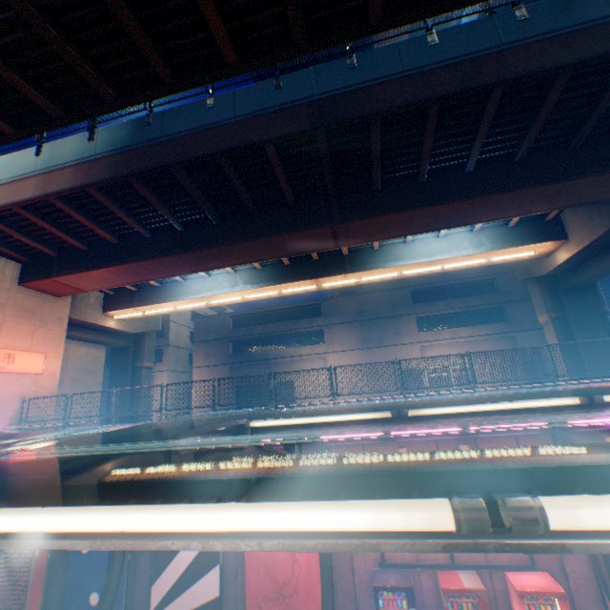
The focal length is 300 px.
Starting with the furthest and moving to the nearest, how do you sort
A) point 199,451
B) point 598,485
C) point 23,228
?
point 23,228 > point 199,451 > point 598,485

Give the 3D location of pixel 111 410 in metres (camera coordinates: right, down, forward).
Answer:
(-8.62, 4.70, 13.62)

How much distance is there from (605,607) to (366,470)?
42.9ft

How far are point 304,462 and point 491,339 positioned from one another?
33954mm

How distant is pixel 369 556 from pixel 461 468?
458 inches

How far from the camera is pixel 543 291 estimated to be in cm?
1939

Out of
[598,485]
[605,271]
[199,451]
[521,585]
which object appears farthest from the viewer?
[605,271]

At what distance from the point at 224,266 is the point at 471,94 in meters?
11.7

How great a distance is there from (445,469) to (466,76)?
11531 millimetres

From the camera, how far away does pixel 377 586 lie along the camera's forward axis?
866 cm

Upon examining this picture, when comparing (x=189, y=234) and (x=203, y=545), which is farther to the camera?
(x=189, y=234)

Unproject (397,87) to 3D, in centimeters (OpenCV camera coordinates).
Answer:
(285, -669, 937)

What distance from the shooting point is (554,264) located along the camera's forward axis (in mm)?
16766

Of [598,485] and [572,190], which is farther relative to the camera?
[572,190]

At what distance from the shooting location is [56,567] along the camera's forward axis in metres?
11.8

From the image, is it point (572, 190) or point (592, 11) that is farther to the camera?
point (572, 190)

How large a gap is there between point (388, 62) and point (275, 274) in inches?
451

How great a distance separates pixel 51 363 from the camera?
16422 millimetres

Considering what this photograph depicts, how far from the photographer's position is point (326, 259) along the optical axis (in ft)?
59.2

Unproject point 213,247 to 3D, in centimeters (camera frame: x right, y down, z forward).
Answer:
(-405, -254, 1344)

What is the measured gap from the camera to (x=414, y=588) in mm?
9305

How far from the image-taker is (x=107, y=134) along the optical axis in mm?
11672

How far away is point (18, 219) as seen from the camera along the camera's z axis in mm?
13273
